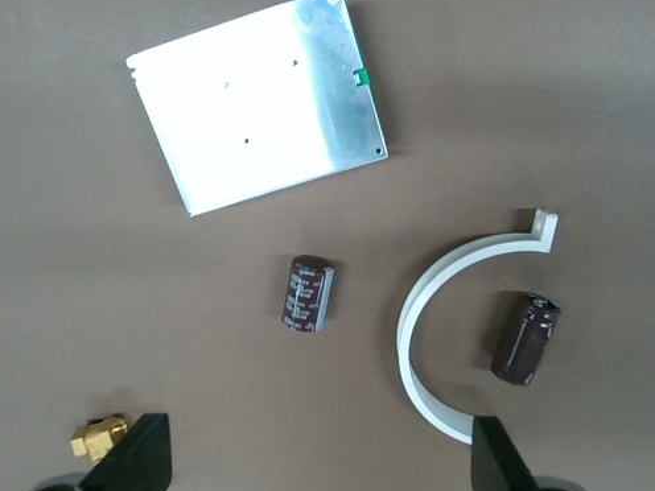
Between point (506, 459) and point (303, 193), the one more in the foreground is point (506, 459).
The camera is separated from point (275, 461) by 16.8 inches.
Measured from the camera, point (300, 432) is 16.3 inches away.
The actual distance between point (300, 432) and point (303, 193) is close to 7.8 inches.
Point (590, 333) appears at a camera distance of 14.6 inches.
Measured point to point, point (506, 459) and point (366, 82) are 8.9 inches apart.
